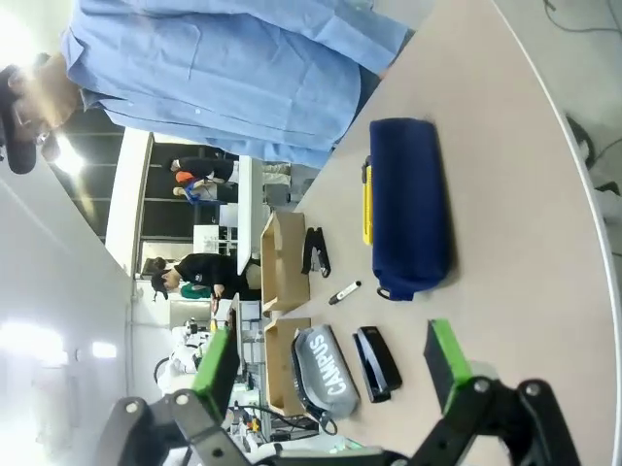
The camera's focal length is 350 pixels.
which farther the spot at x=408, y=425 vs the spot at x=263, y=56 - the spot at x=263, y=56
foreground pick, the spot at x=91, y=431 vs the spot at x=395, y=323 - the spot at x=395, y=323
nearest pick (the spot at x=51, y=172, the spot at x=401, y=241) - the spot at x=401, y=241
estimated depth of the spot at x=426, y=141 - 401 millimetres
